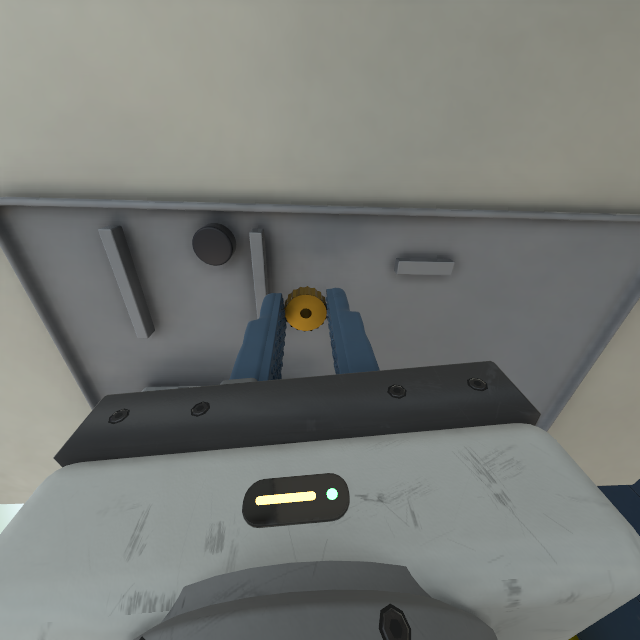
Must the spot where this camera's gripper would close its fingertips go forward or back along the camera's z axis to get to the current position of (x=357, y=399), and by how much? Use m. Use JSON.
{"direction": "back", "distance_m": 0.094}

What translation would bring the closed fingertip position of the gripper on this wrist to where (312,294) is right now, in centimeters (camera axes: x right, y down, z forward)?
(0.4, -0.6, -1.1)

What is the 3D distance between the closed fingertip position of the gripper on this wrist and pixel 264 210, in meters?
0.064

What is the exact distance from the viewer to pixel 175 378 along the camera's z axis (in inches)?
9.58

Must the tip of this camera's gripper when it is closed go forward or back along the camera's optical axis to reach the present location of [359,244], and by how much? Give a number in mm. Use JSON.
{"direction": "forward", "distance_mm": 26}

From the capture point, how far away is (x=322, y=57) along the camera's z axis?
0.470ft

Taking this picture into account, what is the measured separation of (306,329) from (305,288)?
24 millimetres

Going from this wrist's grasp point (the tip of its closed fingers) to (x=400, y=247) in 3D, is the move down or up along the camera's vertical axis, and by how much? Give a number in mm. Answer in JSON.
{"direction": "up", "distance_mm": 42}

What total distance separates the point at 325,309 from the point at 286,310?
2.2 cm

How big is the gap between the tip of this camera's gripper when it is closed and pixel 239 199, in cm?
8.1

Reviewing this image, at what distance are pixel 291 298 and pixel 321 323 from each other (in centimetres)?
2.3

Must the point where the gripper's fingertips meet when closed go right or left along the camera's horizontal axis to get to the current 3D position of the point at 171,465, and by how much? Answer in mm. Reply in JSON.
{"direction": "left", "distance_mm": 22}

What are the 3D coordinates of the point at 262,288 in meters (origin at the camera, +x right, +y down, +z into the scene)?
(-0.040, -0.022, 0.190)

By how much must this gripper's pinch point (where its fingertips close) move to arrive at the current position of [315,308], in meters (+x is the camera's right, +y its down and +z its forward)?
(0.006, 0.002, -0.008)

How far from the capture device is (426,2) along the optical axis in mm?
135

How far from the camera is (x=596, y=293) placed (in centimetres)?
21.9

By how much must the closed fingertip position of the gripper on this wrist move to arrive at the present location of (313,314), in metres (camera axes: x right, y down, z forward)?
(0.005, 0.005, -0.006)

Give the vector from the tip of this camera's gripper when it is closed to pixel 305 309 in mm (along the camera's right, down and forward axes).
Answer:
(0, 2, 5)

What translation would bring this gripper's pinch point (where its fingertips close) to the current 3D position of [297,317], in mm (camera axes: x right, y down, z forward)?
(-4, 7, -5)

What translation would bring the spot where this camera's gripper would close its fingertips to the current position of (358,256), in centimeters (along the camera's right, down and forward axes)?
(3.6, -3.6, 3.1)
